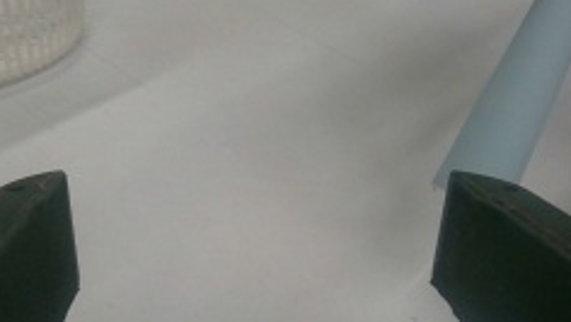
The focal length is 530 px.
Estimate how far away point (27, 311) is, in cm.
8.5
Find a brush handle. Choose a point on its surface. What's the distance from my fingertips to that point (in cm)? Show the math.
Where the fingertips would meet: at (253, 217), depth ≈ 10.8 cm
Brush handle: at (543, 59), depth ≈ 19.3 cm
Forward = object depth - fingertip depth = 19.3 - 10.8 = 8.5 cm
Right of the fingertips ≈ 11.1 cm
Down from the fingertips ≈ -6.2 cm
Straight-line distance = √(forward² + right² + down²) = √(8.5² + 11.1² + (-6.2)²) = 15.3 cm
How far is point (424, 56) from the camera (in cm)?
35.2
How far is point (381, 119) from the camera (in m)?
0.305
